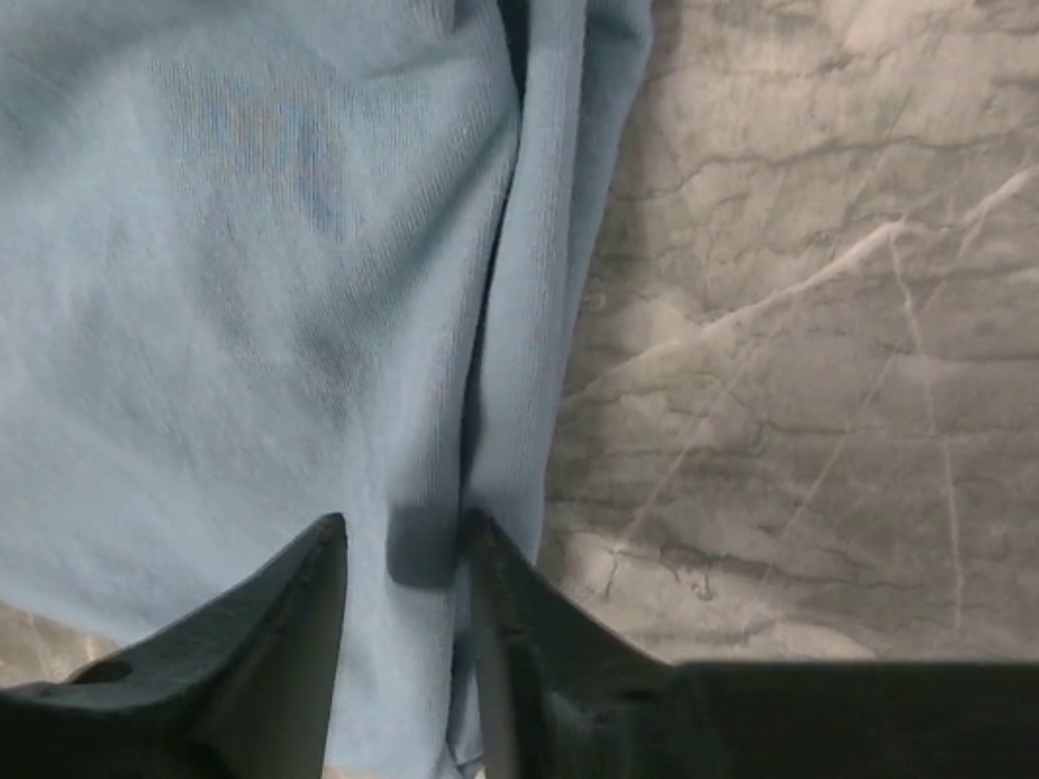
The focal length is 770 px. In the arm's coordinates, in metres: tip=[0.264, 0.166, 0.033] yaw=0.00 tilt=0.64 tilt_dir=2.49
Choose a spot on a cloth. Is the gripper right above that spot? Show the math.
Cloth: pixel (187, 265)
Spot straight below the gripper: (405, 531)
Offset right in the picture ≈ -0.038 m
Offset up in the picture ≈ 0.050 m
Picture right, in the arm's axes = (cos(yaw), sin(yaw)) = (cos(0.00), sin(0.00)) = (1.000, 0.000)
Picture up, in the arm's axes = (-sin(yaw), cos(yaw)) = (0.000, 1.000)
Move = offset right × picture right + offset up × picture up = -0.038 × (1.000, 0.000) + 0.050 × (0.000, 1.000) = (-0.038, 0.050) m
New position = tip + move = (0.264, 0.166) + (-0.038, 0.050) = (0.226, 0.216) m
Distance to move = √((-0.038)² + 0.050²) = 0.063 m
Lined up (within 0.02 m)? 0.063 ≥ 0.02, so no
